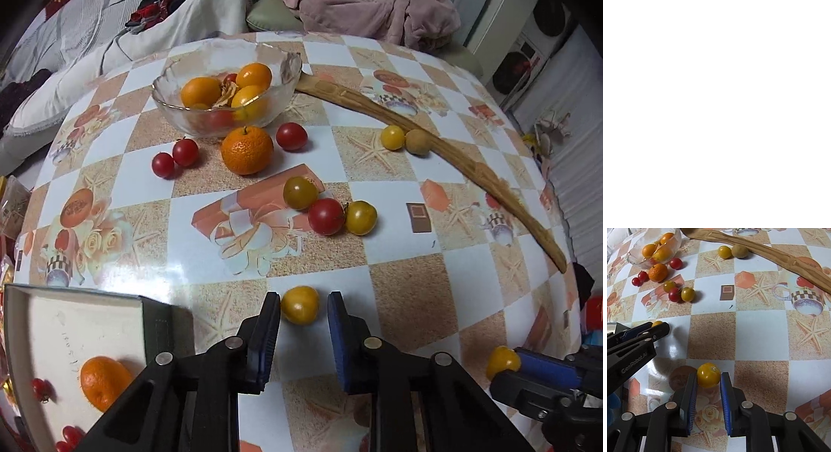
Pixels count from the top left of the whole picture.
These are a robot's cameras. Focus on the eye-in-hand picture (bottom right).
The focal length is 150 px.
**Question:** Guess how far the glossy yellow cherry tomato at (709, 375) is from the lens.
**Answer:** 11.7 centimeters

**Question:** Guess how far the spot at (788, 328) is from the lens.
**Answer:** 16.5 centimeters

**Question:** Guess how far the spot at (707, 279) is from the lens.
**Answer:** 21.3 centimeters

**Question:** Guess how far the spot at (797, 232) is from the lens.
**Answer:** 18.7 centimeters

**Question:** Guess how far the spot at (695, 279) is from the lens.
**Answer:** 22.0 centimeters

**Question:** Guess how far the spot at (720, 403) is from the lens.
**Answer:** 16.8 centimeters

